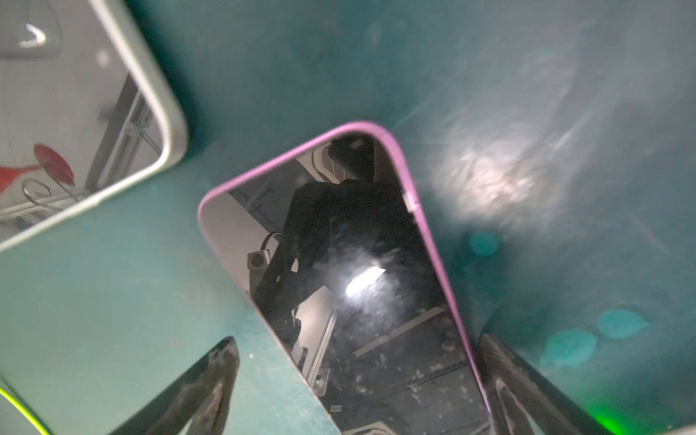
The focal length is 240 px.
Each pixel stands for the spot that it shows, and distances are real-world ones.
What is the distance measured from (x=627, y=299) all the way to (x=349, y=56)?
115 mm

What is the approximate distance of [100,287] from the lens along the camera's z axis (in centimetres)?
12.2

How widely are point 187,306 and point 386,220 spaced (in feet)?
0.339

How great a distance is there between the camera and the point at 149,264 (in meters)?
0.110

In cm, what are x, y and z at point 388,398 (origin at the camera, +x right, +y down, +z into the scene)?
(1.6, 8.0, 11.3)

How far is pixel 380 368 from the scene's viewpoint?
107 mm

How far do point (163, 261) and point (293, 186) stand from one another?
7.4 cm

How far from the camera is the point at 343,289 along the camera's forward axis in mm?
96

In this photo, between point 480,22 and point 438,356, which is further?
point 438,356

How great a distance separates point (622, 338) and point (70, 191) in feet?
0.721

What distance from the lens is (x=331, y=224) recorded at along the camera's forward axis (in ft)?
0.285

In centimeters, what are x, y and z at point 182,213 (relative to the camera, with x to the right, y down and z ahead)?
(-6.9, 0.0, 9.7)

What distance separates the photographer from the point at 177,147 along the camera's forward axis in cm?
7.9

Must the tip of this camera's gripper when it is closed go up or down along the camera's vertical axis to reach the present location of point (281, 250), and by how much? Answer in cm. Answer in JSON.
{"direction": "up", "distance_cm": 3.7}

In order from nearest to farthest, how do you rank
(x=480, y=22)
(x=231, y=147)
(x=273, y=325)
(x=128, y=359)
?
(x=480, y=22)
(x=231, y=147)
(x=273, y=325)
(x=128, y=359)

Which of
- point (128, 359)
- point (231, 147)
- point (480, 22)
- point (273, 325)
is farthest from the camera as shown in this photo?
point (128, 359)

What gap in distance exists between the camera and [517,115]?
0.067 meters

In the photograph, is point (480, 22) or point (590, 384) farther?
point (590, 384)

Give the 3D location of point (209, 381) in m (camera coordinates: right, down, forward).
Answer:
(-0.049, 0.054, 0.083)

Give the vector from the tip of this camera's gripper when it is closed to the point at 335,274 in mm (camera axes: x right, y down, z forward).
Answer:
(-7, -29, -1)

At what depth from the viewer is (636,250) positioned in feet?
0.245

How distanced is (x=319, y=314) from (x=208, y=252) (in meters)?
0.052

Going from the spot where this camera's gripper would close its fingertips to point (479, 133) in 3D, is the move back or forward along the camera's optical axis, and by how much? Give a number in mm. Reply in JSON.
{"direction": "back", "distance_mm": 25}

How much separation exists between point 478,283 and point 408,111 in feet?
0.197

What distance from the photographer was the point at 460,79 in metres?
0.066

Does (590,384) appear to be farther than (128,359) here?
No

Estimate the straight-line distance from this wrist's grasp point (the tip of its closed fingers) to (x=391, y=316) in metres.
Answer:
0.019
